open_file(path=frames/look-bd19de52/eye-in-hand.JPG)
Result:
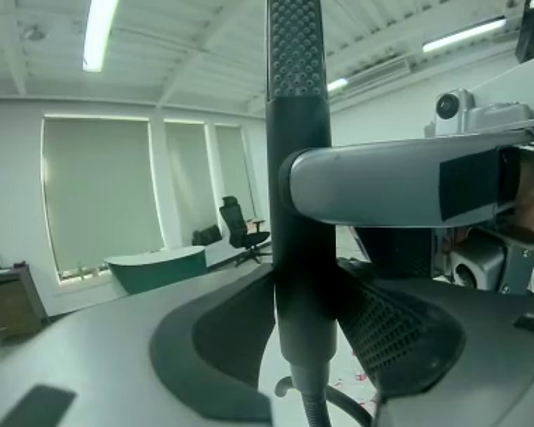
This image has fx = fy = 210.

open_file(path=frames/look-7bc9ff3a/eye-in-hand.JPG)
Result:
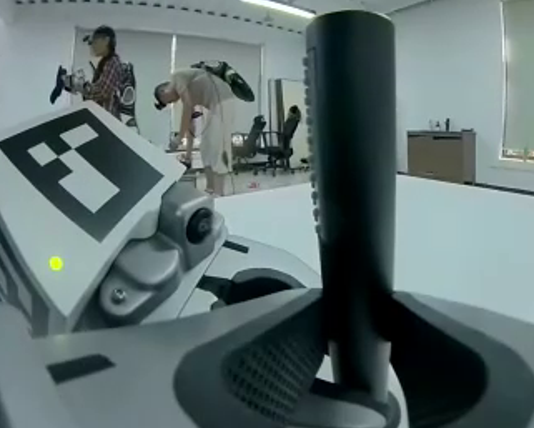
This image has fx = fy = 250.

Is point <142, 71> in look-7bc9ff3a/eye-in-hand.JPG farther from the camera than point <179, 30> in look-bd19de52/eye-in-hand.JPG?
yes
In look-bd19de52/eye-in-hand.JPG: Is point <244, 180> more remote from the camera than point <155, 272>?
yes
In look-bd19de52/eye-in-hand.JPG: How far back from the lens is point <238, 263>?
around 3.91 m
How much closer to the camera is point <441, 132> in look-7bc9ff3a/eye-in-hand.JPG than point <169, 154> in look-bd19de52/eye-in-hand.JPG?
1.04 m
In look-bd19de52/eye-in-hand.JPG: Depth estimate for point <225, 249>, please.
around 4.04 m
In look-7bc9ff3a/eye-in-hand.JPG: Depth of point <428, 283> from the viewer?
around 0.28 m
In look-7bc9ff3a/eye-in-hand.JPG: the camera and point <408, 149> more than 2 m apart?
yes
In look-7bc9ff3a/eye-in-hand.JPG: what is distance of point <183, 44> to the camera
around 4.28 m
